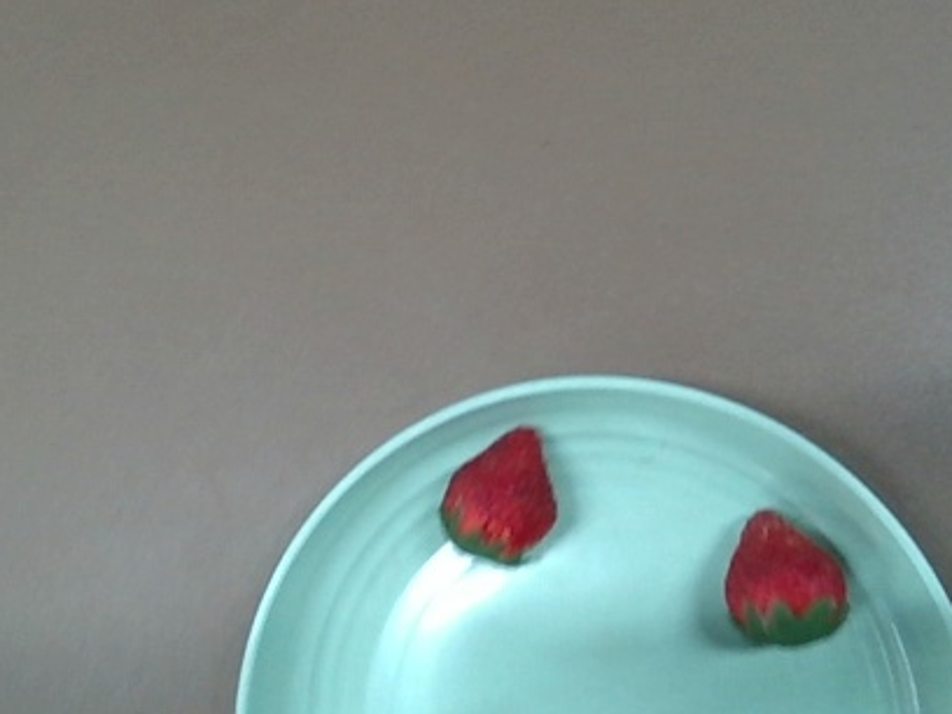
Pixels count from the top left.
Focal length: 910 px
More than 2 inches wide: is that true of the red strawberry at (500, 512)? Nope.
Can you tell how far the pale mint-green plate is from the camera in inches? 10.6
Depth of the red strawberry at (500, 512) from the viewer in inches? 9.6
